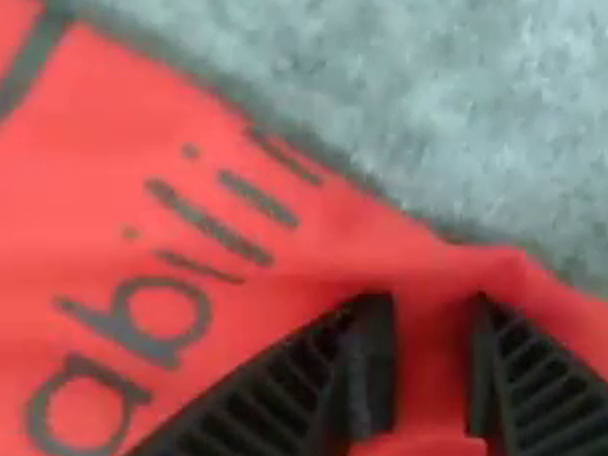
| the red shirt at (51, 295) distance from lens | 0.116 m |
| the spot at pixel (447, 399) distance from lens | 0.121 m |
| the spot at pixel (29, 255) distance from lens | 0.114 m |
